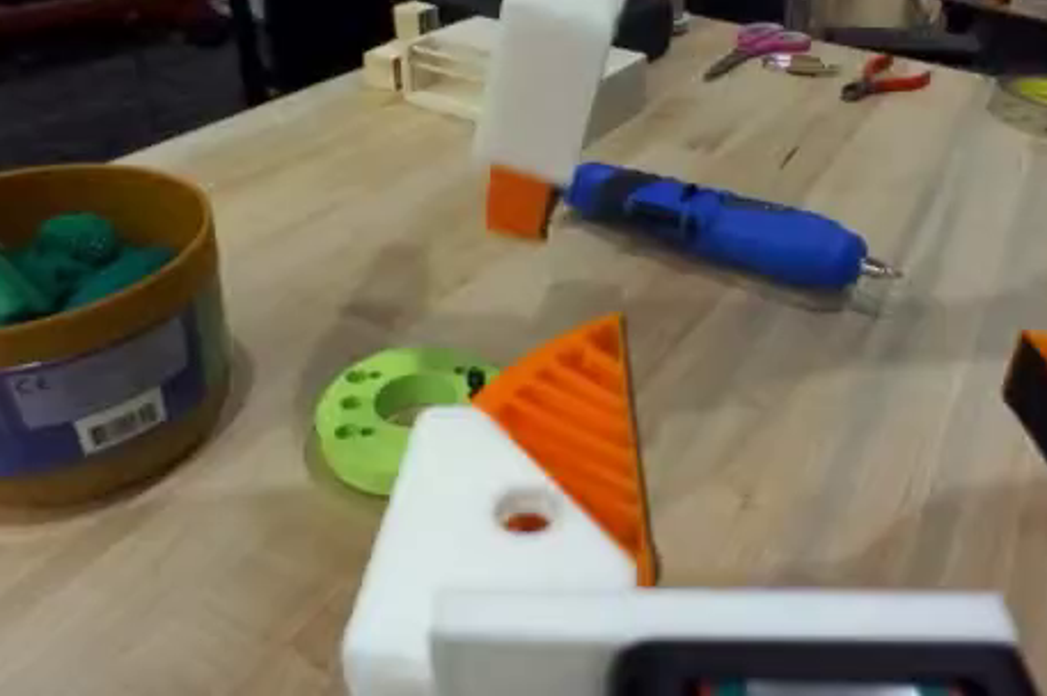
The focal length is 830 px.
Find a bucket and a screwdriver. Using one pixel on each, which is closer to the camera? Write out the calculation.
Bucket: at (65, 401), depth ≈ 31.2 cm
Screwdriver: at (757, 236), depth ≈ 51.0 cm
Compare the depths: 31.2 < 51.0
Closer to the camera: bucket
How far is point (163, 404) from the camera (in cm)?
34.5
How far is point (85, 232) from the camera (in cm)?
37.9
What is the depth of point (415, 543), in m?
0.123
